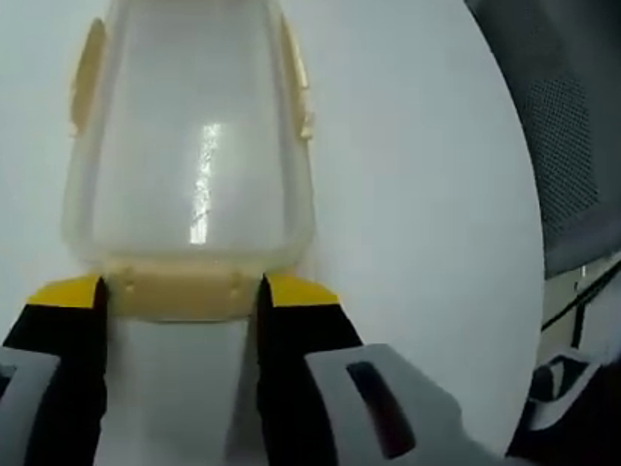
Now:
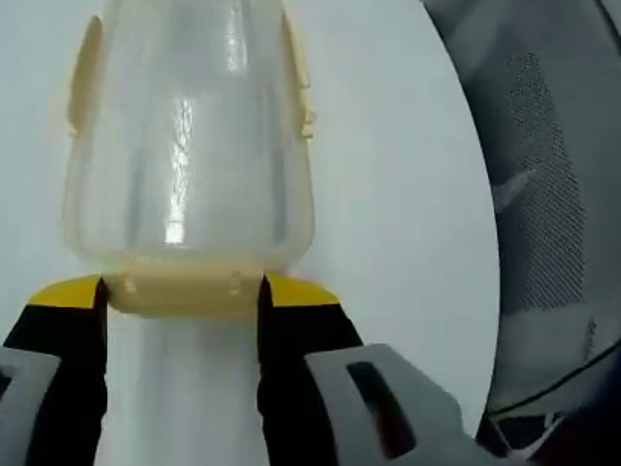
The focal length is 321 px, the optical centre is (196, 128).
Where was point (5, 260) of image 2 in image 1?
out of view
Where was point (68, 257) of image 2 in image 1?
[55, 25]
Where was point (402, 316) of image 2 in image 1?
[422, 92]
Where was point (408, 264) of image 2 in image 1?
[412, 45]
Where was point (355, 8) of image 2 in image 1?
out of view
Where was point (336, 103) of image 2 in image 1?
out of view
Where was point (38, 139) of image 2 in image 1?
out of view
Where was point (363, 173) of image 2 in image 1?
out of view
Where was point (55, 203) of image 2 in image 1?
out of view
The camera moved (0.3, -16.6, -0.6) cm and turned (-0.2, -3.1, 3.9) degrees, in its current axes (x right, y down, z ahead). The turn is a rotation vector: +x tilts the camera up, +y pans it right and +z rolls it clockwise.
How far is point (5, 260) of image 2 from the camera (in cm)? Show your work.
In image 1: out of view, so can't triangulate
Depth ~ 21.9 cm
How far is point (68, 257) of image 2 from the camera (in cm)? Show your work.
In image 1: (55, 25)
Lens distortion: too large to triangulate
Depth ~ 21.6 cm
